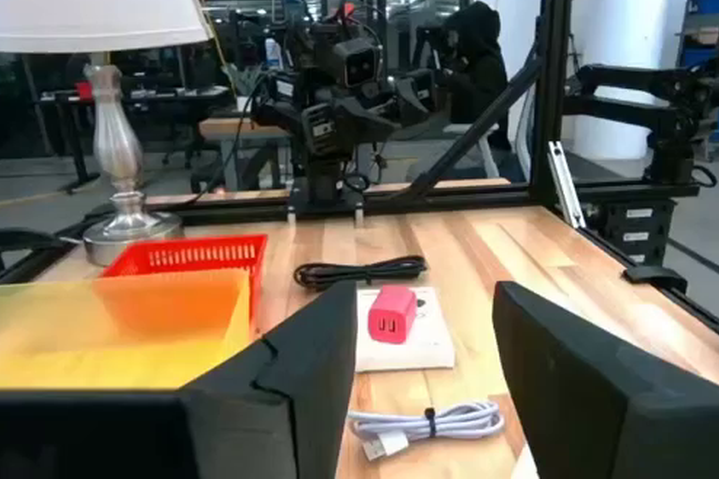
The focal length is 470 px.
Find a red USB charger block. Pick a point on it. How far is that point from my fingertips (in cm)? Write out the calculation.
Where the fingertips would meet: pixel (429, 304), depth ~ 11.0 cm
Red USB charger block: pixel (393, 306), depth ~ 39.2 cm
Forward = object depth - fingertip depth = 39.2 - 11.0 = 28.2 cm
Right of the fingertips ~ -0.4 cm
Down from the fingertips ~ 5.1 cm
Distance = sqrt(forward**2 + right**2 + down**2) = sqrt(28.2**2 + (-0.4)**2 + 5.1**2) = 28.7 cm
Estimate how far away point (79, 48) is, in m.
0.462
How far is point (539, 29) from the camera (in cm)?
69.9
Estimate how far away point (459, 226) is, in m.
0.709
